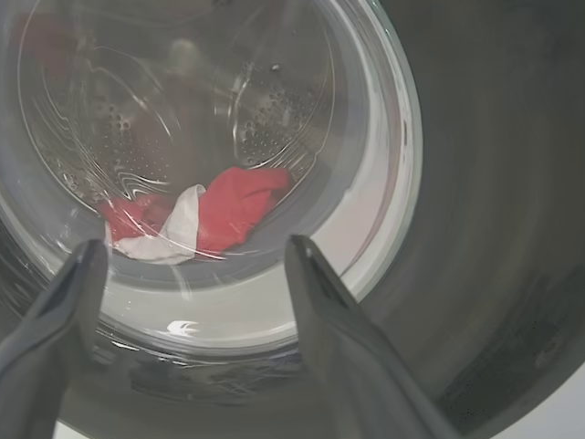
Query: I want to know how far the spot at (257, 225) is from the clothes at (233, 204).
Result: 0.033 m
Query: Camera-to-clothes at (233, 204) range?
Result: 0.446 m
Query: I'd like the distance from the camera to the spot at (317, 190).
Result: 0.406 m
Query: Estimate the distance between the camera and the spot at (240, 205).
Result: 0.445 m
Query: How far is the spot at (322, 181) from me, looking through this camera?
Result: 0.399 m
